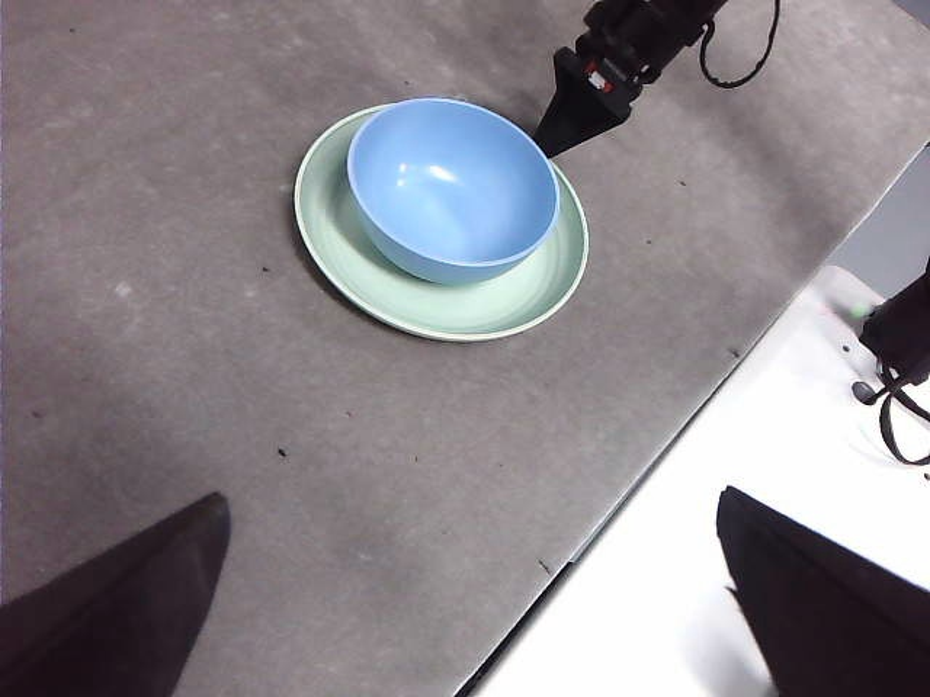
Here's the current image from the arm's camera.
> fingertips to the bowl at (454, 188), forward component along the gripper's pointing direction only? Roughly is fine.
37 centimetres.
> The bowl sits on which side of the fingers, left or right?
Left.
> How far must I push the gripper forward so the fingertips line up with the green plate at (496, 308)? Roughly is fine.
31 centimetres.
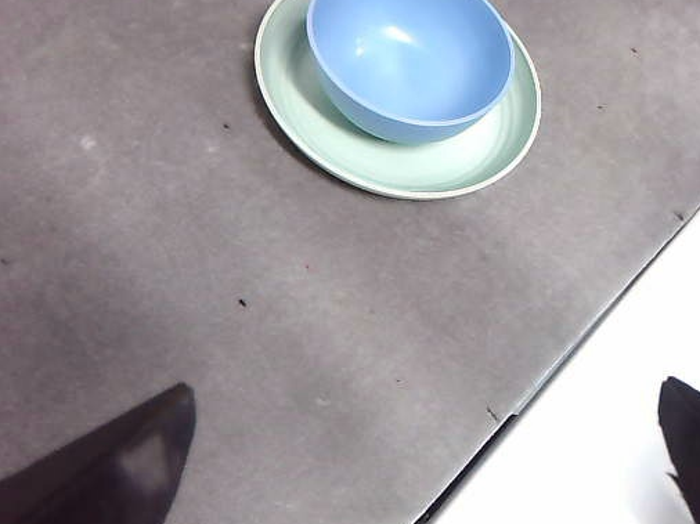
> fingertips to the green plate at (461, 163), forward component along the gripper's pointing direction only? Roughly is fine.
32 centimetres.
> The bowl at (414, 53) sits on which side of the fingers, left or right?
Left.
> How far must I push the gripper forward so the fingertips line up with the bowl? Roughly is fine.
37 centimetres.
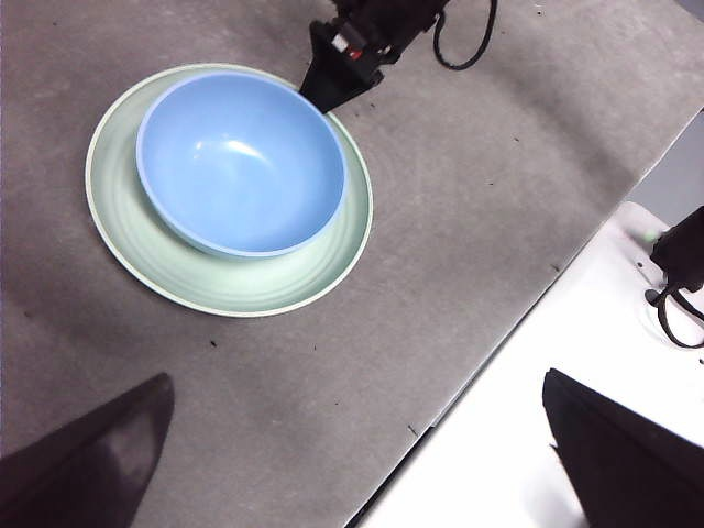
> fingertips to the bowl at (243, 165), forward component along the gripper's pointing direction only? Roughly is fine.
31 centimetres.
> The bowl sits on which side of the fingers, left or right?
Left.
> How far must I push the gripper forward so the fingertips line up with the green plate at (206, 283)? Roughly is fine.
24 centimetres.
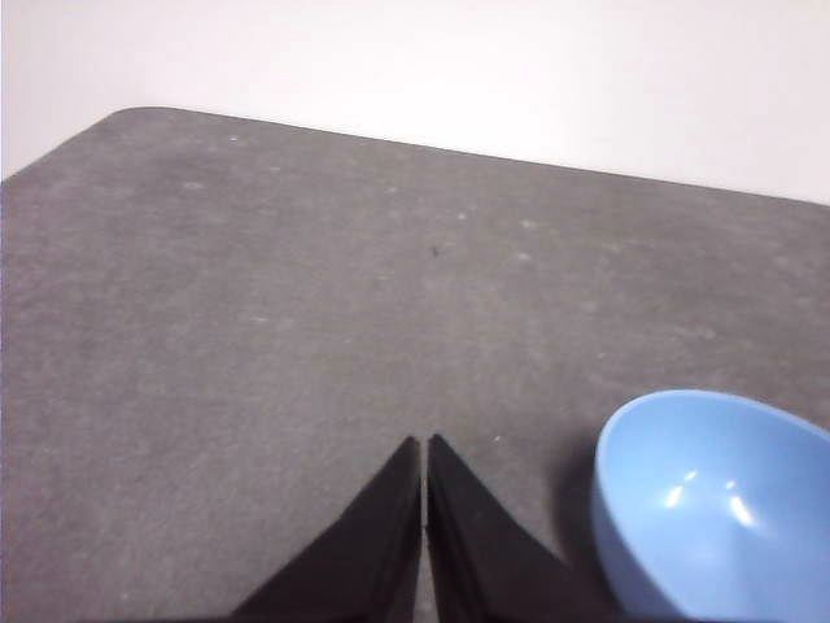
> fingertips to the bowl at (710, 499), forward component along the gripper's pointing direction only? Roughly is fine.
13 centimetres.
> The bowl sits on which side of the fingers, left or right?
Right.
